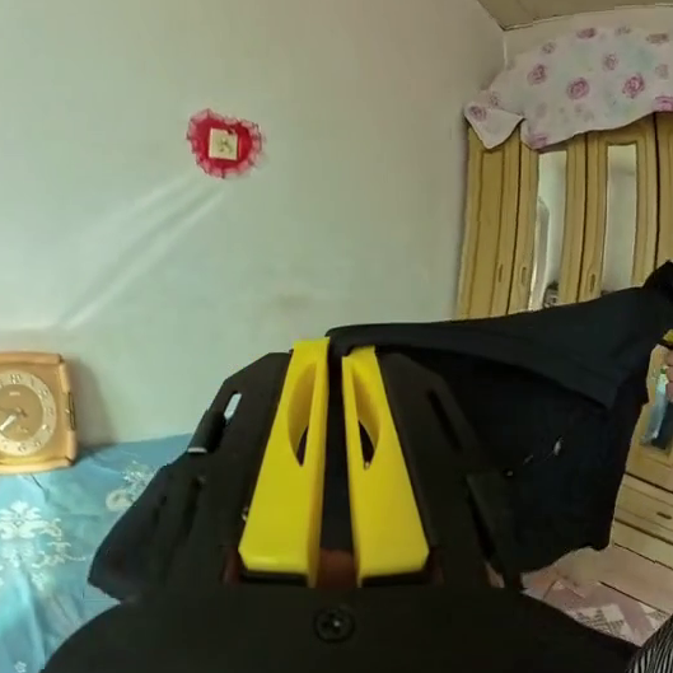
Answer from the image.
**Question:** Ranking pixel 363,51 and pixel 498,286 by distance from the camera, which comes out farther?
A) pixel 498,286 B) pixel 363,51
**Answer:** A

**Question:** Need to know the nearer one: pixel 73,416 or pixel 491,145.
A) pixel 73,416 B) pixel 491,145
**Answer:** A

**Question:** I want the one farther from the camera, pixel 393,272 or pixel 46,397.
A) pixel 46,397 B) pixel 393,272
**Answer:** B

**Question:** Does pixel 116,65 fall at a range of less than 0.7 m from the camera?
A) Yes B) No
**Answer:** B

